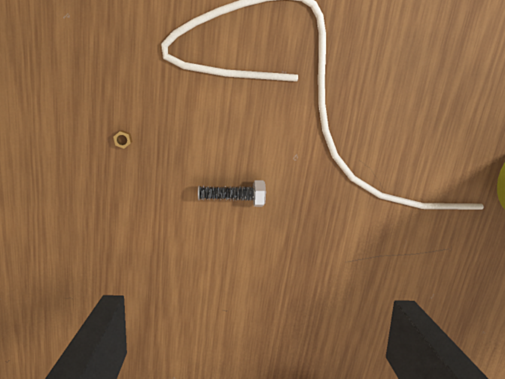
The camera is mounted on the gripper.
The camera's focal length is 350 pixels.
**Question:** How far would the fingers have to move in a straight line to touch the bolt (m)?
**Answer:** around 0.124 meters

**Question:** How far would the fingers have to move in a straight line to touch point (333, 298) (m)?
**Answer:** around 0.178 meters

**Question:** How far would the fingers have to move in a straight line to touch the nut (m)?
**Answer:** around 0.156 meters

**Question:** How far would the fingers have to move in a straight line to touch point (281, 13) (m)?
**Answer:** around 0.175 meters

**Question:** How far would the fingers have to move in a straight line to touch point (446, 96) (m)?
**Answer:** around 0.200 meters

